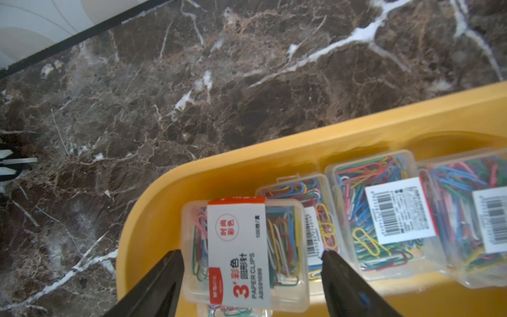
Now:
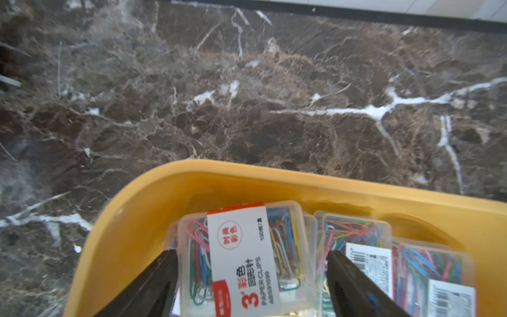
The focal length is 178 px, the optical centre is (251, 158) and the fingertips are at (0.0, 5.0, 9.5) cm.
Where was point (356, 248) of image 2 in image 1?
[377, 190]
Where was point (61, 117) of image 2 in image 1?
[77, 172]
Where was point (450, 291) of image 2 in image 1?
[503, 196]
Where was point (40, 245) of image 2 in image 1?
[104, 281]
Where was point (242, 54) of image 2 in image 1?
[203, 41]
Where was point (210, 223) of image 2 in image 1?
[209, 213]
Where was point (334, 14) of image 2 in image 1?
out of view
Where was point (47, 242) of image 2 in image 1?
[107, 277]
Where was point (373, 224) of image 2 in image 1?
[391, 157]
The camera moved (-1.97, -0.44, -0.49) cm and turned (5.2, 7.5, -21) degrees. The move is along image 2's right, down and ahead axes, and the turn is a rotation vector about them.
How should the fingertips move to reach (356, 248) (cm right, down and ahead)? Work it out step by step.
Same point in image 1: (377, 190)
Lens distortion: small
With the camera's turn undone = (377, 190) rotated by (-5.2, -7.5, 21) degrees = (327, 241)
Disparity in x = 327 - 356 = -29 px
Pixels from centre = 327 - 251 = 76 px
Depth = (focal length * move right - pixels from centre * move ahead) / disparity = (178 * (-1.97) - 76 * (-0.49)) / (-29) = (-350.66 - (-37.24)) / (-29) = -313.42 / (-29) = 10.8 cm
Right of the camera: about 6.4 cm
Down from the camera: about 5.2 cm
Offset = (right, down, depth) - fingertips = (6.4, 5.2, 10.8) - (0.0, 5.0, 9.5) = (6.4, 0.2, 1.3) cm
Between the fingers? no
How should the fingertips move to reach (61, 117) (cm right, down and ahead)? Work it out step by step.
Same point in image 1: (77, 172)
Lens distortion: small
With the camera's turn undone = (77, 172) rotated by (-5.2, -7.5, 21) degrees = (31, 114)
Disparity in x = 31 - 61 = -30 px
Pixels from centre = 31 - 251 = -220 px
Depth = (focal length * move right - pixels from centre * move ahead) / disparity = (178 * (-1.97) - (-220) * (-0.49)) / (-30) = (-350.66 - 107.8) / (-30) = -458.46 / (-30) = 15.3 cm
Right of the camera = (x - centre x) * depth / focal length = (61 - 251) * 15.3 / 178 = -16.3 cm
Down from the camera = (y - centre y) * depth / focal length = (117 - 158) * 15.3 / 178 = -3.5 cm
Offset = (right, down, depth) - fingertips = (-16.3, -3.5, 15.3) - (0.0, 5.0, 9.5) = (-16.3, -8.5, 5.8) cm
Between the fingers? no
